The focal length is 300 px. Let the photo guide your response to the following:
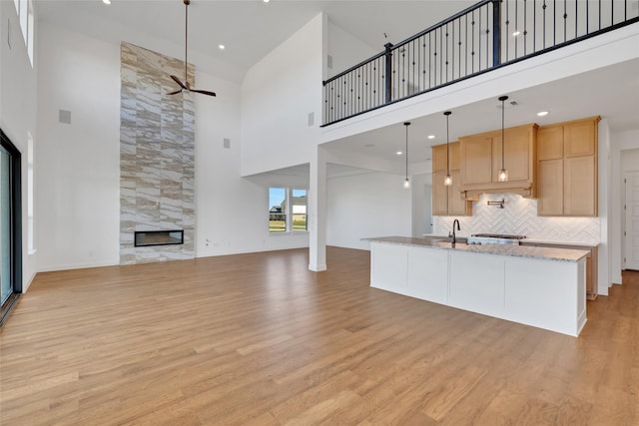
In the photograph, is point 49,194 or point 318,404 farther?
point 49,194

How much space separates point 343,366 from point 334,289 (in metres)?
2.52

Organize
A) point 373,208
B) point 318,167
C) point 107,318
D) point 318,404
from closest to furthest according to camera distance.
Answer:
point 318,404
point 107,318
point 318,167
point 373,208

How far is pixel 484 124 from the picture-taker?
505 cm

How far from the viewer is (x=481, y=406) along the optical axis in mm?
2041

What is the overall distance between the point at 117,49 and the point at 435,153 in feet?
27.0

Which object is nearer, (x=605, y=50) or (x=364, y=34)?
(x=605, y=50)

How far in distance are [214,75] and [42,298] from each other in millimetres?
7155

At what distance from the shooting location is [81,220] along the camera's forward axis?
698 cm

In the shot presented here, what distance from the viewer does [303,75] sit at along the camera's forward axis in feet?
23.1

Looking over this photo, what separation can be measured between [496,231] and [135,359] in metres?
6.36

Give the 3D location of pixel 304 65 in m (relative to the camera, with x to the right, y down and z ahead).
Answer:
(-0.36, -3.48, 7.01)

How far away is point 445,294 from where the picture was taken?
4293 millimetres

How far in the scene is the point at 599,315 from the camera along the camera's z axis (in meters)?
3.85

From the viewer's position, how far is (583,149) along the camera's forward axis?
483cm

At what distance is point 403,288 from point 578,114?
3777mm

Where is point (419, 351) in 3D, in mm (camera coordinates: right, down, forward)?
(956, 1322, 2836)

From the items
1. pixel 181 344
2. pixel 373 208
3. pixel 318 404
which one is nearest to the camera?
pixel 318 404

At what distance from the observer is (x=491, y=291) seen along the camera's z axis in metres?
3.87

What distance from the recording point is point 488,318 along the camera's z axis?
148 inches

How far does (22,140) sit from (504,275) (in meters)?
7.20

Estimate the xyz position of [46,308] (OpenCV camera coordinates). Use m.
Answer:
(-3.73, 1.31, 4.07)

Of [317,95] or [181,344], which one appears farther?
[317,95]
